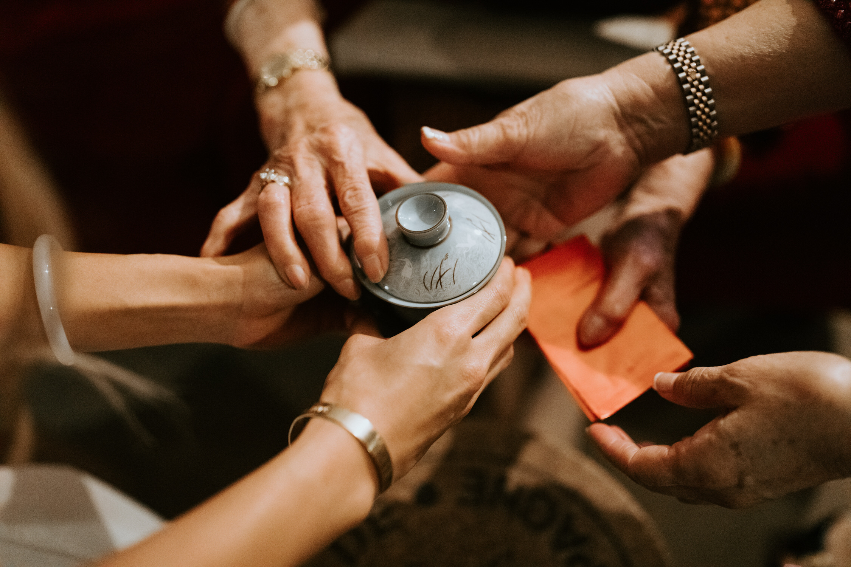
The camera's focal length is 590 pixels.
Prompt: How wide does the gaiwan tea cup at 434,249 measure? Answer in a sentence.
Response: The span of the gaiwan tea cup at 434,249 from edge to edge is 3.9 inches.

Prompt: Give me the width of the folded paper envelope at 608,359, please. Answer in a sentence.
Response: The physical width of the folded paper envelope at 608,359 comes out to 3.2 inches.

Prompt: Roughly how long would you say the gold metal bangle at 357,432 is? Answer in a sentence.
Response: Measured end to end, the gold metal bangle at 357,432 is approximately 2.3 inches.

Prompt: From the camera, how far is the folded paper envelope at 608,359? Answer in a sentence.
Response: The folded paper envelope at 608,359 has a depth from the camera of 16.7 inches.

